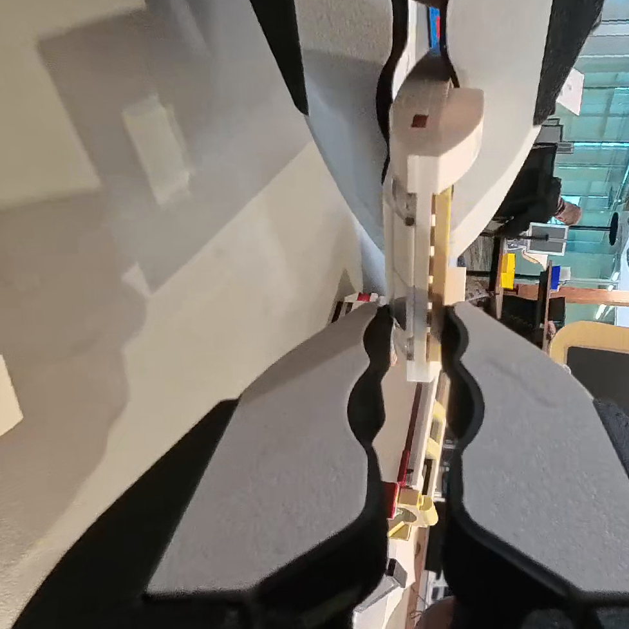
**Range to the surface at (622, 531), in centimeters?**
6.1cm

**Tell me the distance between the camera and the surface at (293, 477). Answer in centimeters.**
8.0cm

**From where this photo was taken, how far away is the surface at (526, 382), in centimeters?**
9.2cm

**How far is the surface at (517, 86) from where the picture was taken, in centimeters?**
13.6cm

**Distance of the surface at (105, 67) from the lens, in centimeters?**
15.5cm

**Which is closer to the camera if you compare the surface at (367, 403) and the surface at (125, 523)?**
the surface at (125, 523)

**Give the 3D distance separating the surface at (517, 86) and the surface at (367, 403). Answer in centimeters.**
9.8cm

